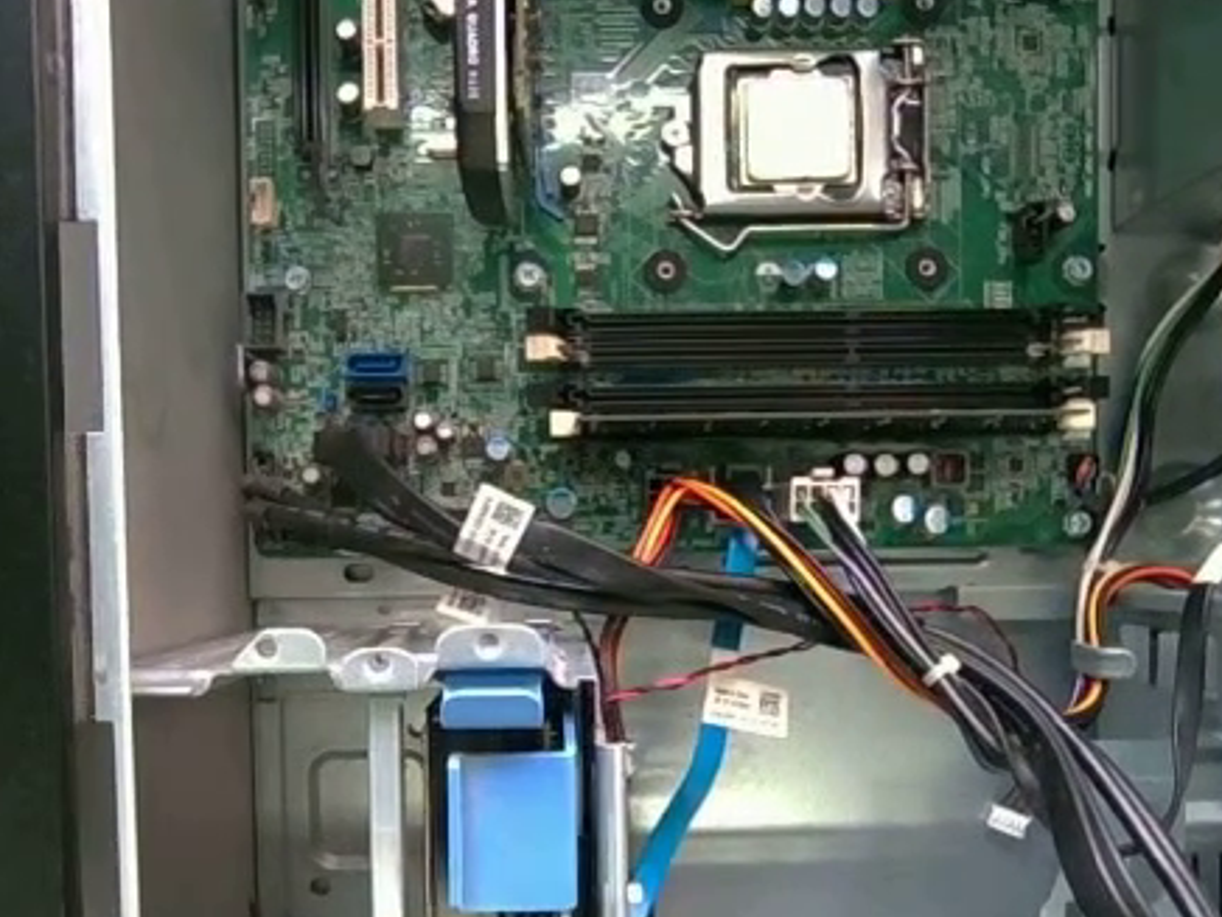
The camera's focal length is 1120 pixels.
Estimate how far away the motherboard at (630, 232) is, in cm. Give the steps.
Physical span ~ 24.3 cm
Edge pixels: (248, 232), (1097, 232)
Span in the image = 1097 - 248 = 849 px
Distance from the camera = focal length * physical span / span in the image = 1120 * 24.3 / 849 = 32.1 cm
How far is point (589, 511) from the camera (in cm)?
31.8
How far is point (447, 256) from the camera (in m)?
0.314
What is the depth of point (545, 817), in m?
0.183
